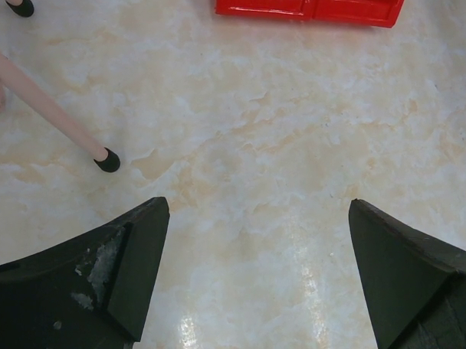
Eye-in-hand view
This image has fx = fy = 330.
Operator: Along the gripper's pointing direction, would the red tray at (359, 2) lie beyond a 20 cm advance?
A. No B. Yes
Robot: B
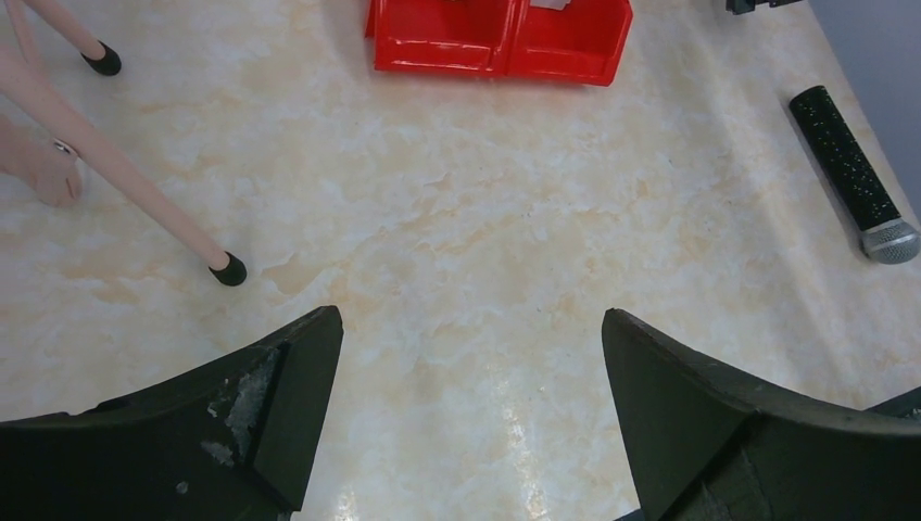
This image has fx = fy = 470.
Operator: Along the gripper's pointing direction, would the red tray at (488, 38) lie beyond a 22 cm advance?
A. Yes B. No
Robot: A
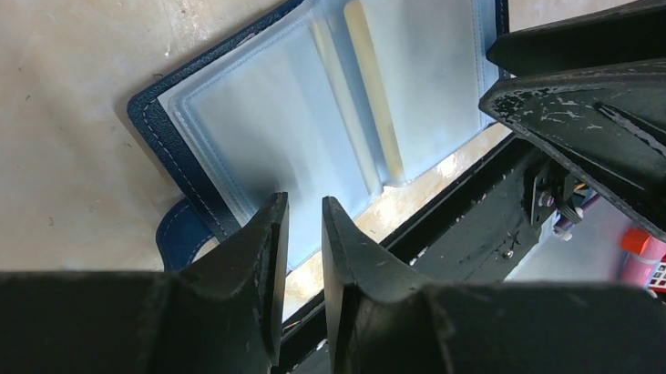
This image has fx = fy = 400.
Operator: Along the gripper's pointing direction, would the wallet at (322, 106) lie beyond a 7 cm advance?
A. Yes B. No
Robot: B
